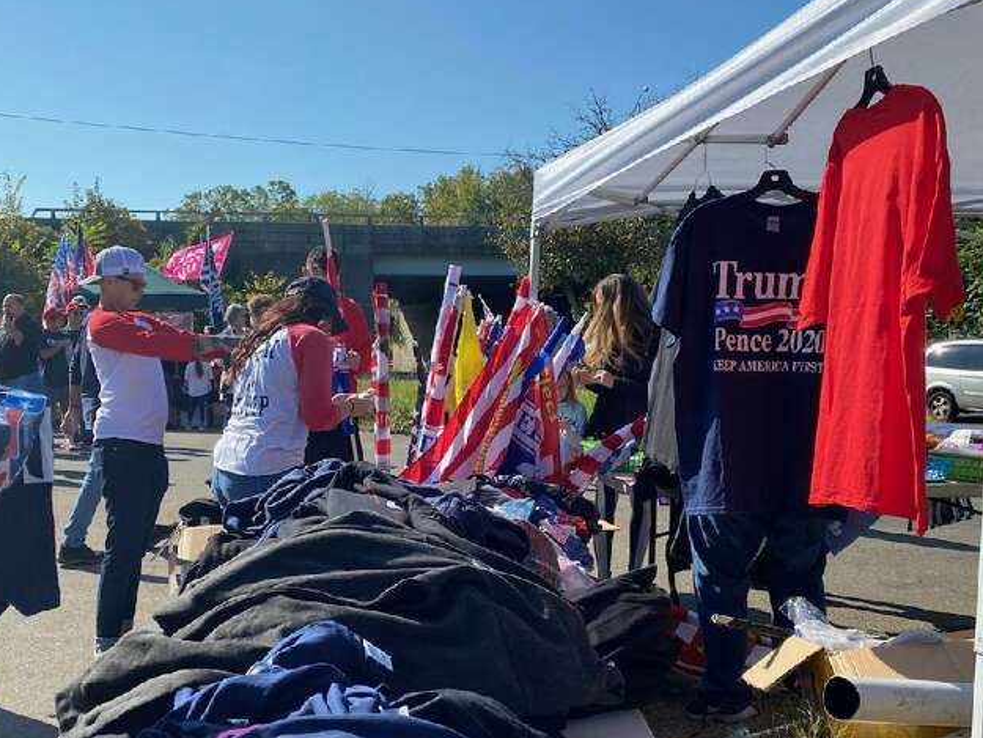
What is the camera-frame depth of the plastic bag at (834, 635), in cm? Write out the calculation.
Opposite edges: (787, 599), (877, 645)
Actual size parallel to the image plane: about 35.8 cm
Apparent size = sqrt((877 - 787)^2 + (645 - 599)^2) = 101 px
Focal length: about 990 px
Depth = focal length * actual size / apparent size = 990 * 35.8 / 101 = 350.9 cm
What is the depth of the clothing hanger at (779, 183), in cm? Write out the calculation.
Opposite edges: (749, 188), (817, 194)
Actual size parallel to the image plane: about 26.8 cm
Apparent size = sqrt((817 - 749)^2 + (194 - 188)^2) = 68 px
Depth = focal length * actual size / apparent size = 990 * 26.8 / 68 = 390.2 cm
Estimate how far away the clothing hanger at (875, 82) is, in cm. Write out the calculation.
Opposite edges: (873, 52), (860, 107)
Actual size parallel to the image plane: about 18.3 cm
Apparent size = sqrt((873 - 860)^2 + (107 - 52)^2) = 57 px
Depth = focal length * actual size / apparent size = 990 * 18.3 / 57 = 317.8 cm
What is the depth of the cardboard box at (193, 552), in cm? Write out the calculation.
Opposite edges: (219, 524), (171, 591)
Actual size parallel to the image plane: about 33.1 cm
Apparent size = sqrt((219 - 171)^2 + (591 - 524)^2) = 82 px
Depth = focal length * actual size / apparent size = 990 * 33.1 / 82 = 399.6 cm
